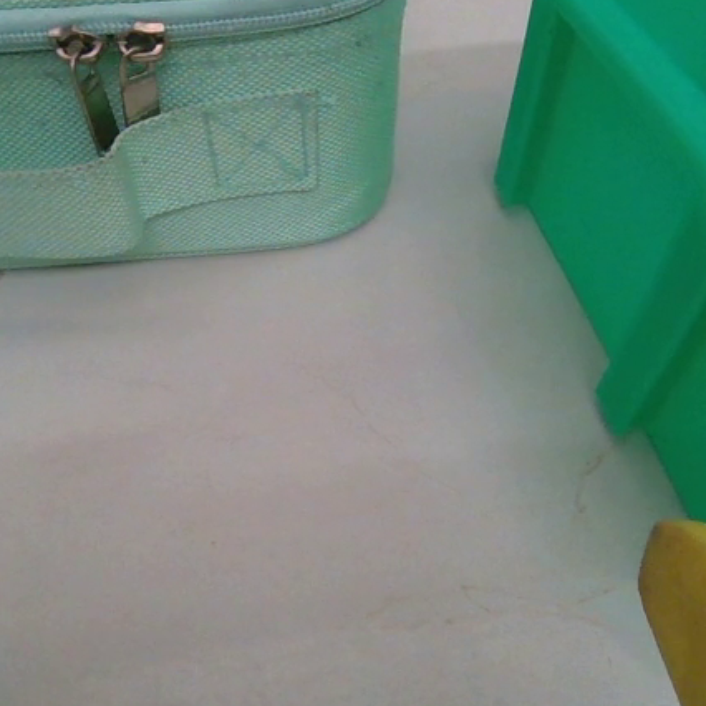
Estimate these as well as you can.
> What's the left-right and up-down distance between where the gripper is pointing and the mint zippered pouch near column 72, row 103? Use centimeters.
6.2 centimeters left; 4.9 centimeters up
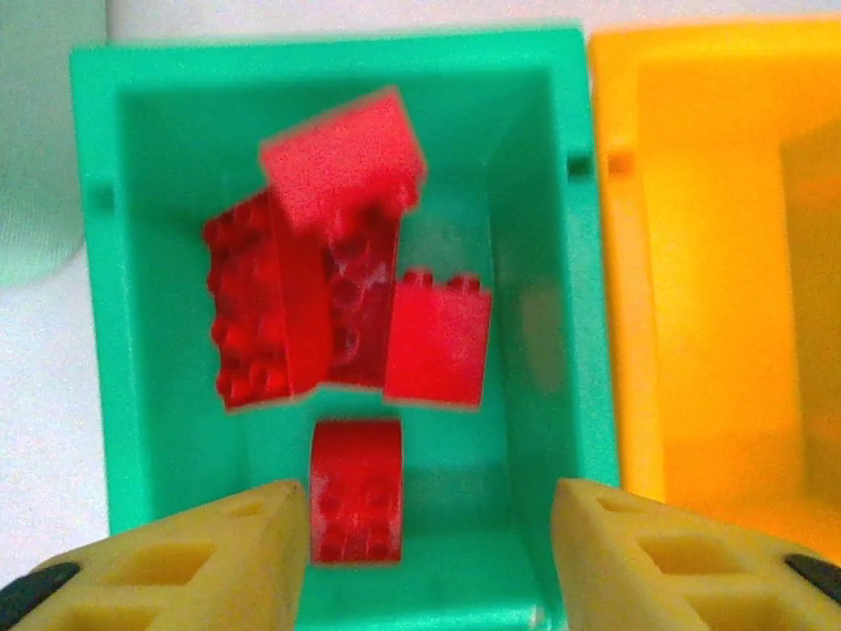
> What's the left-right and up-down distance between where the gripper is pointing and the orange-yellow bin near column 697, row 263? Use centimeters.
10.7 centimeters right; 0.2 centimeters up
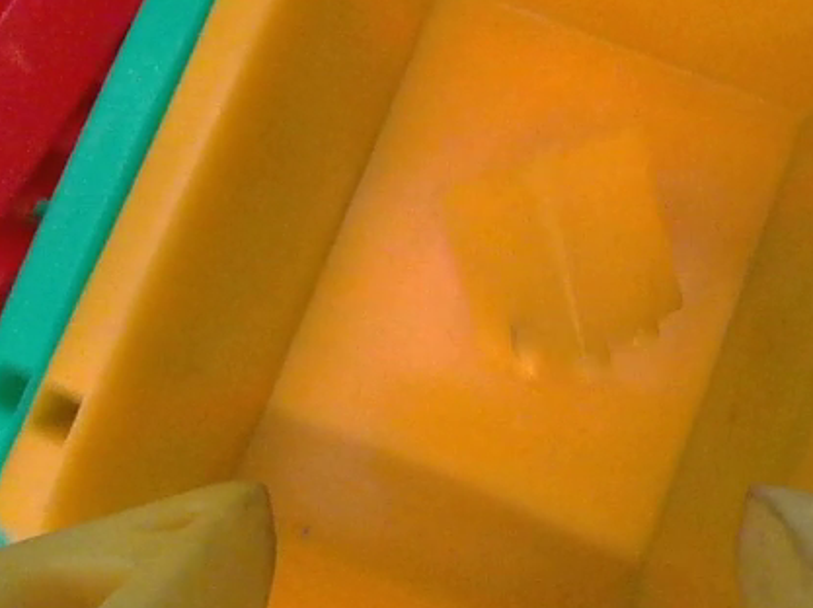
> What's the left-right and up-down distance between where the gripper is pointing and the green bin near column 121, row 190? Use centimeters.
6.0 centimeters left; 2.7 centimeters up
